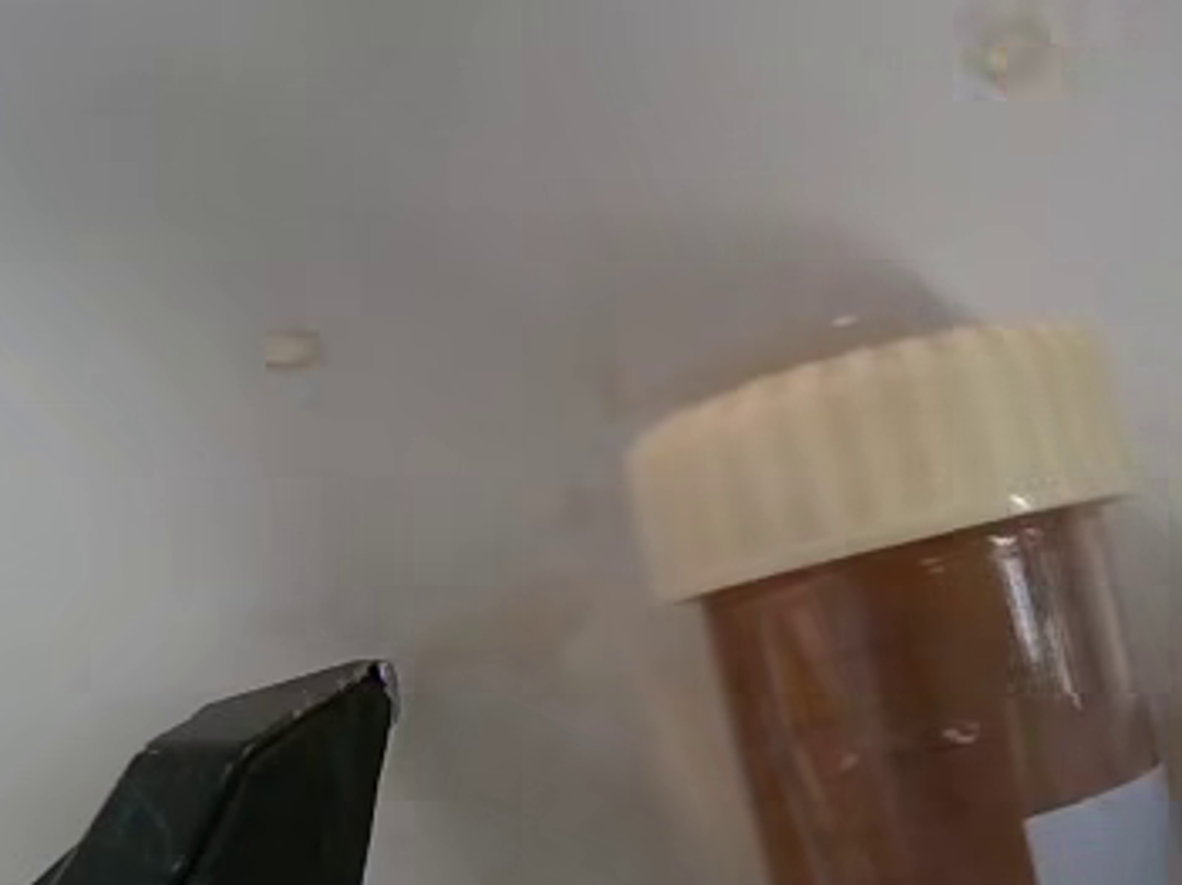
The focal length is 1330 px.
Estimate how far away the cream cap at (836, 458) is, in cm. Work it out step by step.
Actual span ≈ 3.4 cm
Edges: (633, 507), (1108, 394)
Apparent span = sqrt((1108 - 633)^2 + (507 - 394)^2) = 488 px
Depth = focal length * actual span / apparent span = 1330 * 3.4 / 488 = 9.3 cm
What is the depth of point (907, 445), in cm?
8.7
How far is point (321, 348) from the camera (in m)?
0.107
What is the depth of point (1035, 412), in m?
0.089
